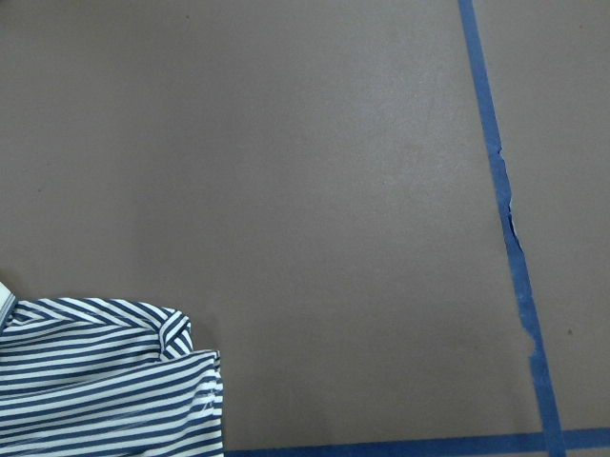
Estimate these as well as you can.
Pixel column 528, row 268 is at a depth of 27.4 centimetres.
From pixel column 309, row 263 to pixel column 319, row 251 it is 1.0 centimetres.
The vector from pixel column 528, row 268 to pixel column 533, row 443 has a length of 10.0 centimetres.
